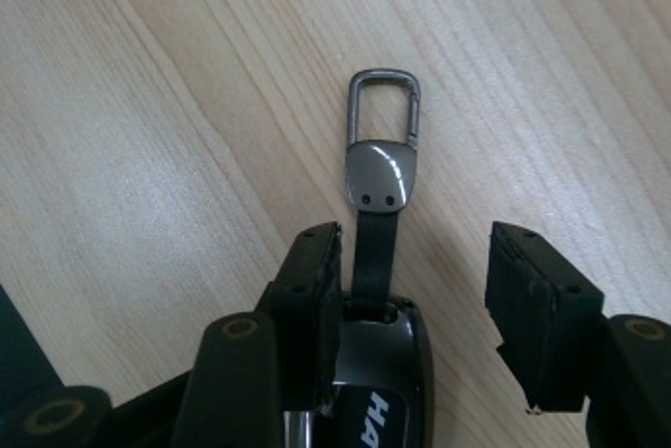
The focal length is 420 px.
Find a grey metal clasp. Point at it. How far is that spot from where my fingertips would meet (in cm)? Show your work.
Where the fingertips would meet: pixel (412, 257), depth ≈ 11.2 cm
Grey metal clasp: pixel (381, 160), depth ≈ 12.0 cm
Forward = object depth - fingertip depth = 12.0 - 11.2 = 0.8 cm
Right of the fingertips ≈ -0.8 cm
Down from the fingertips ≈ -2.7 cm
Distance = √(forward² + right² + down²) = √(0.8² + (-0.8)² + (-2.7)²) = 2.9 cm
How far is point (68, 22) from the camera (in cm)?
13.2
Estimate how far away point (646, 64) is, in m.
0.125
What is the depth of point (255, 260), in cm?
13.3
